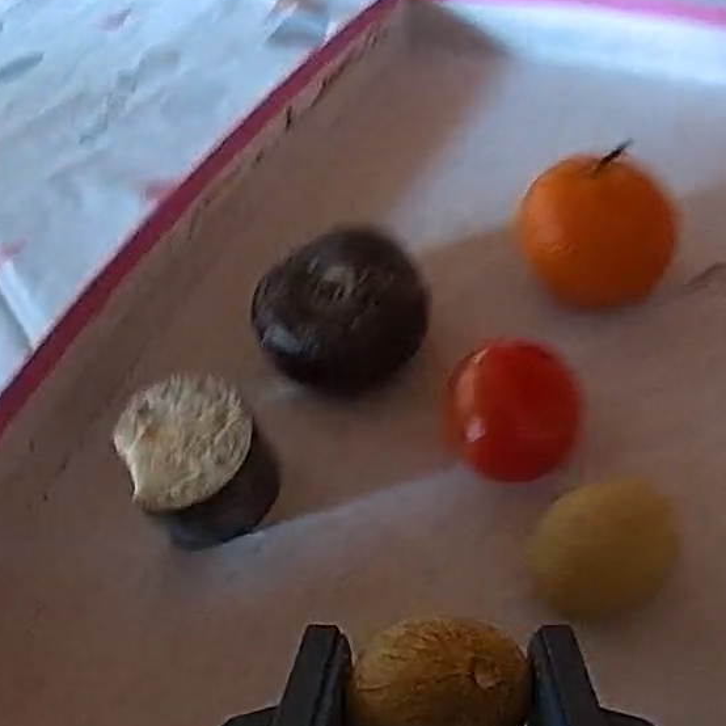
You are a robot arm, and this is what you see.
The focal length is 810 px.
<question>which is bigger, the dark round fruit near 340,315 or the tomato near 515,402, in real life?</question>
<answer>The dark round fruit.</answer>
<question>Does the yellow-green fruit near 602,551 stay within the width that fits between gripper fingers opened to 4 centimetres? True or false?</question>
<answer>True.</answer>
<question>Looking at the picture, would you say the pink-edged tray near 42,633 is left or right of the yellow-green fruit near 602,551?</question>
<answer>Left.</answer>
